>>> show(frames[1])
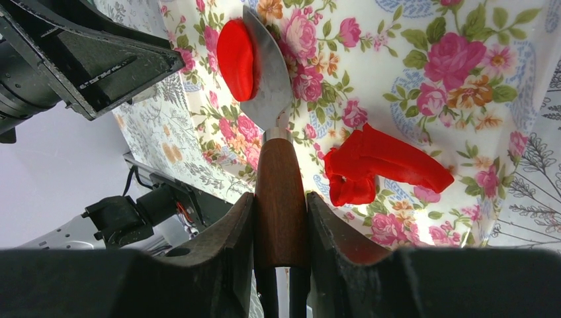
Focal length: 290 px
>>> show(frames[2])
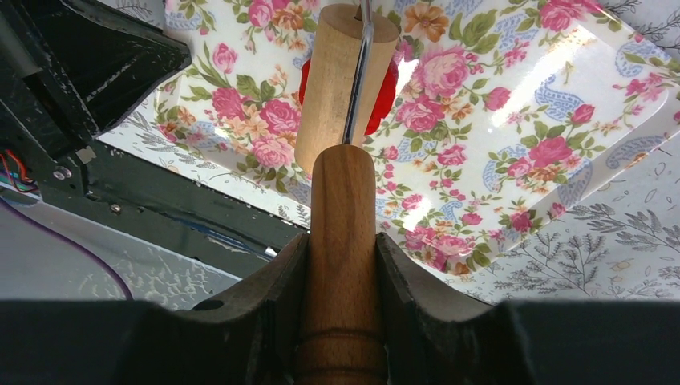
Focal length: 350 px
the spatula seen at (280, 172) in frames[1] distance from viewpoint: 0.142 m
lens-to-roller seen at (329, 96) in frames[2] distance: 0.178 m
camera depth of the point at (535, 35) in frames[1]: 0.112 m
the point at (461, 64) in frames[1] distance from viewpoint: 0.133 m
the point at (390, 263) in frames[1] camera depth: 0.036 m
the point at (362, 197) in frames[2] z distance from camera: 0.138 m
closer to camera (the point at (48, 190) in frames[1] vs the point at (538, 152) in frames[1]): the point at (538, 152) in frames[1]
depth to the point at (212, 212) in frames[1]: 0.470 m
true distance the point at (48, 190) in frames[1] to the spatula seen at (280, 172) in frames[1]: 0.778 m
